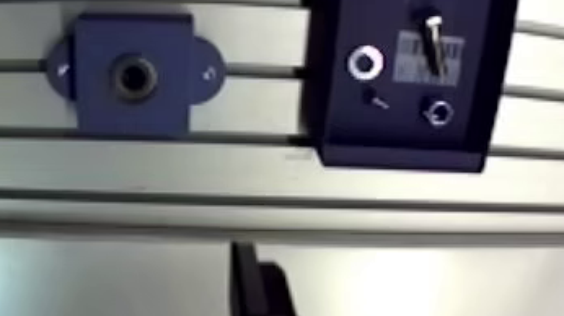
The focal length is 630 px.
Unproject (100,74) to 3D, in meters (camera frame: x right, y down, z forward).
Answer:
(-0.114, -0.054, 0.383)

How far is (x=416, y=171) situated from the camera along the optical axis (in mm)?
438

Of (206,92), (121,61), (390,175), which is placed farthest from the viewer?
(390,175)

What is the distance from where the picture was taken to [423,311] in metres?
0.523

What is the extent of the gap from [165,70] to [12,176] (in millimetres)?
147

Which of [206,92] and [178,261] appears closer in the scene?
[206,92]

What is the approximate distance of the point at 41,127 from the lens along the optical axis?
424 millimetres

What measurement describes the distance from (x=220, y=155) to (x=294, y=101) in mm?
65

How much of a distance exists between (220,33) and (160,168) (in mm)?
108

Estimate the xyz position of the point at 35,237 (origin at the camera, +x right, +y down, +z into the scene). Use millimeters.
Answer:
(-185, 59, 441)

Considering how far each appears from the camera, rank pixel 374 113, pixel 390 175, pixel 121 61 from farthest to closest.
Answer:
pixel 390 175 → pixel 374 113 → pixel 121 61

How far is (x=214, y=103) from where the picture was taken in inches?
16.86

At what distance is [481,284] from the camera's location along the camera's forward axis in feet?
1.699

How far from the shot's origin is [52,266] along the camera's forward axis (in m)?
0.455

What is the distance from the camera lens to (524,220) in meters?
0.511

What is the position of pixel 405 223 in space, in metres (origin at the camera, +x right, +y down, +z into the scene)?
(0.099, 0.052, 0.494)

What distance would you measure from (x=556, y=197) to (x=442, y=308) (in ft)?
0.455

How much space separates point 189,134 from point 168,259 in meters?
0.100

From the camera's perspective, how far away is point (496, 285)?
522 millimetres

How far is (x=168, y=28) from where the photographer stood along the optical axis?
1.250 ft

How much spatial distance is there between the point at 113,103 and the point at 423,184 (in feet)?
0.794

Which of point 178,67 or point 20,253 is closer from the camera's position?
point 178,67
